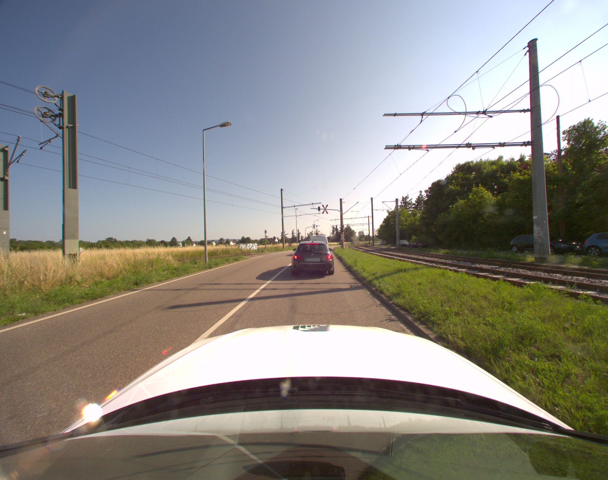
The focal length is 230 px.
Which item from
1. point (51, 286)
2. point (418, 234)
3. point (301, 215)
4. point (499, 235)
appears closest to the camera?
point (51, 286)

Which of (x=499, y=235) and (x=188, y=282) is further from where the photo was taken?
(x=499, y=235)

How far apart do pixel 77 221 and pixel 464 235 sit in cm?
3318

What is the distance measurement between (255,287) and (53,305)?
4.72 m

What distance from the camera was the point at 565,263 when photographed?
10192 millimetres

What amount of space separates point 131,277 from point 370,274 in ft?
28.4

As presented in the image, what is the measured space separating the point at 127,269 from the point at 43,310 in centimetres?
453

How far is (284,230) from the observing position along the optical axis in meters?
40.1

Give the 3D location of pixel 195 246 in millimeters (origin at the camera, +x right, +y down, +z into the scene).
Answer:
(-12531, 901, 25395)

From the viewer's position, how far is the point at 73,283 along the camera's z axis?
23.0 feet

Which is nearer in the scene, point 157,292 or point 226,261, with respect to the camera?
point 157,292

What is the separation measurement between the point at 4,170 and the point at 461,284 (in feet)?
75.2

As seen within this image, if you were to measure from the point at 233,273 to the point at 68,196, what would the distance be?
6.87 meters

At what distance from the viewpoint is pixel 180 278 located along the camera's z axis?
9.50 m

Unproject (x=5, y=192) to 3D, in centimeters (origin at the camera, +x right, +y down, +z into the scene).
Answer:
(-1751, -265, 1314)

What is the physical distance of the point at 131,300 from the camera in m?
5.99

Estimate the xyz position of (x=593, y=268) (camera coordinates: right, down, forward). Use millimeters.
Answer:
(10971, 1126, 8765)

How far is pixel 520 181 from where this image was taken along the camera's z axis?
1903 centimetres

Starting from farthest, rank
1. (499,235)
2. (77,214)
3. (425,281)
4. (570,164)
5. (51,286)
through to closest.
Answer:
(499,235) → (570,164) → (77,214) → (51,286) → (425,281)

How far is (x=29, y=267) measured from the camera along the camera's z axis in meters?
7.31

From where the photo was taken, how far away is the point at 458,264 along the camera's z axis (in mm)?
11951

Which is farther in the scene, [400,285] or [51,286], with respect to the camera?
[51,286]

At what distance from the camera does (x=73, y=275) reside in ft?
23.4
